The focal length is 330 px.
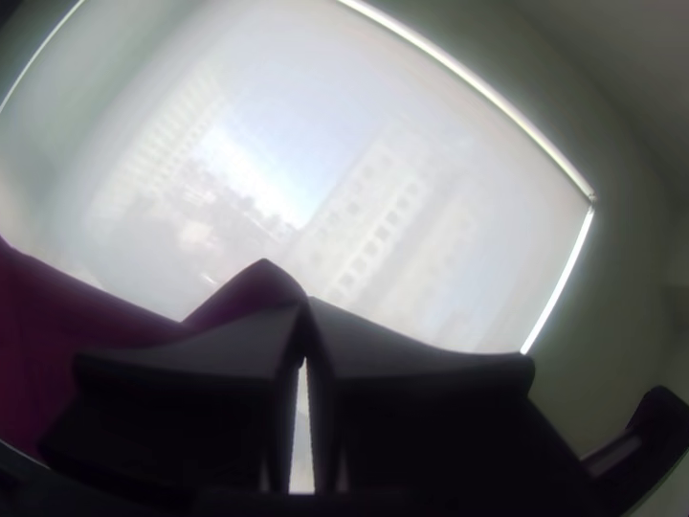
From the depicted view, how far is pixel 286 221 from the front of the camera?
745 millimetres

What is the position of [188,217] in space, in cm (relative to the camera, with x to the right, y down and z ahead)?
(-37.1, -9.2, 72.2)

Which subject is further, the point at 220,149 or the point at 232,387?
the point at 220,149

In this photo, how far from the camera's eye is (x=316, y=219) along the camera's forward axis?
2.461ft

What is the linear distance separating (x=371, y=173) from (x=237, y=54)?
475 millimetres

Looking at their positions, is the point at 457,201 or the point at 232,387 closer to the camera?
the point at 232,387

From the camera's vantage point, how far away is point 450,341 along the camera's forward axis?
0.799 metres

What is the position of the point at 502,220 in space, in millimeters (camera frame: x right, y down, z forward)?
(421, -88, 795)

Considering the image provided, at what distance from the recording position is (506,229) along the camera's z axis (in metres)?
0.798

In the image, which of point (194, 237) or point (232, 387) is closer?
point (232, 387)

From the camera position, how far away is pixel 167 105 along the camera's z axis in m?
0.696

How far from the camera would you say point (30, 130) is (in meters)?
0.630

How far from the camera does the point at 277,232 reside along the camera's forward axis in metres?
0.744

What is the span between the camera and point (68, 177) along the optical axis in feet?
2.192

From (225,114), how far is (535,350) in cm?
105.7

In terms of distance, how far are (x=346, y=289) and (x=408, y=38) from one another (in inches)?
26.28

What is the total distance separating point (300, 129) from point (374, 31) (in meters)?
0.359
